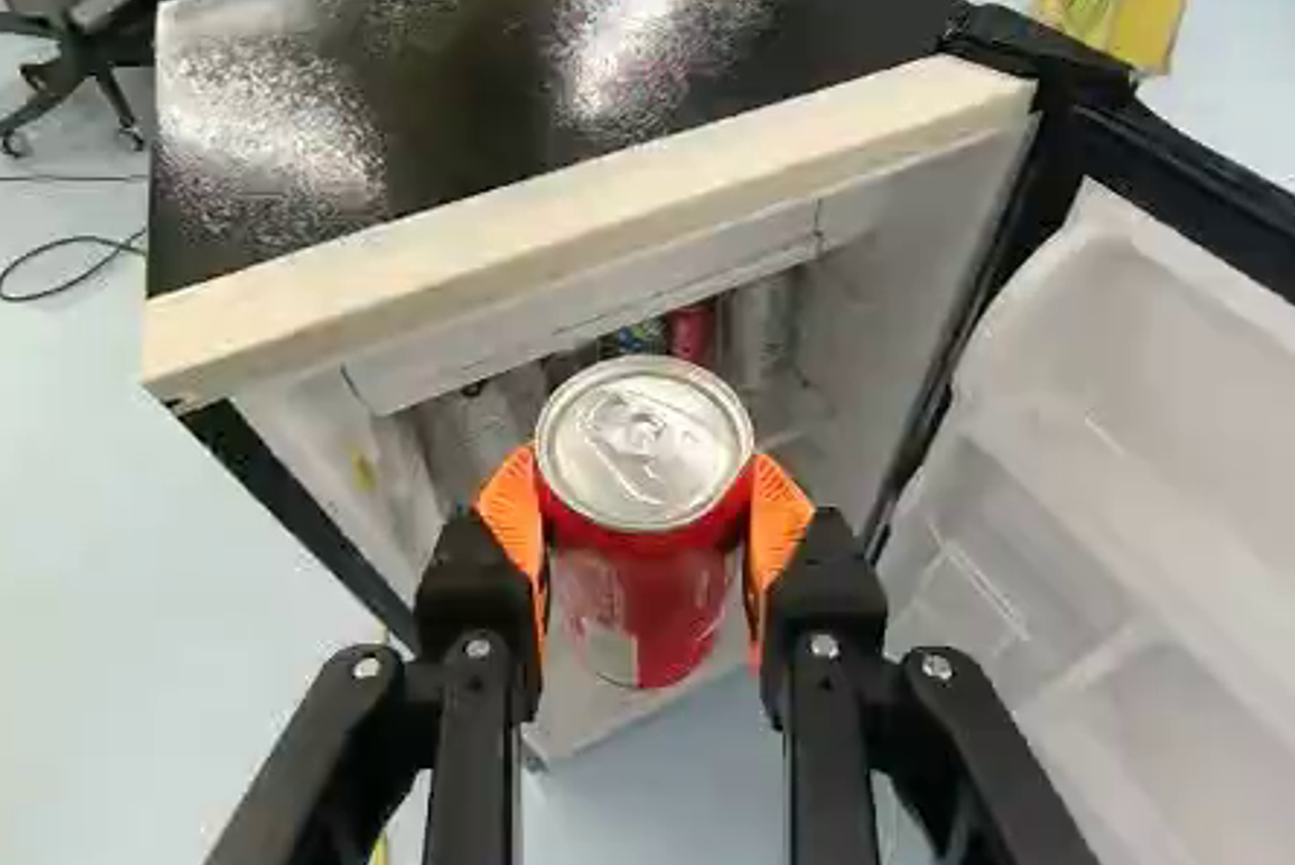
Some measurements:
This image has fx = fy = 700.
Query: Which direction, right or left, would you tug the fridge at (1165, 447) to get it farther from the middle of the image? Format: JSON
Result: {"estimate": "right"}
Query: If you read the photo like a line of English text, does the fridge at (1165, 447) come after or before the middle? Format: JSON
Result: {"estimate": "after"}
